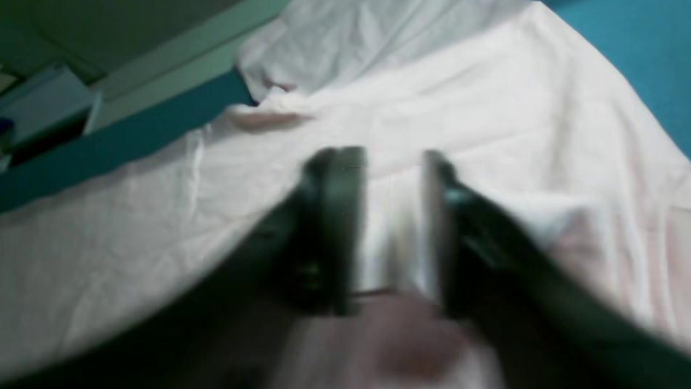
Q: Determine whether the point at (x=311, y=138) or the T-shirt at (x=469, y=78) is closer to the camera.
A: The T-shirt at (x=469, y=78)
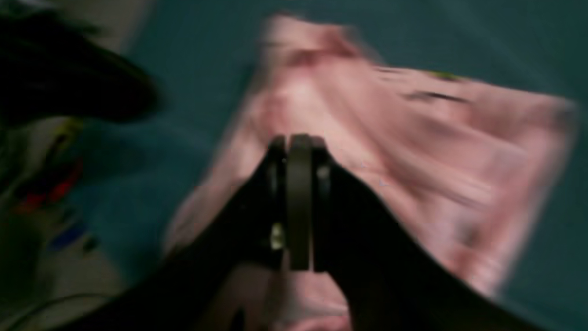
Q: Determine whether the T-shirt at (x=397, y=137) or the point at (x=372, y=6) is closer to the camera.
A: The T-shirt at (x=397, y=137)
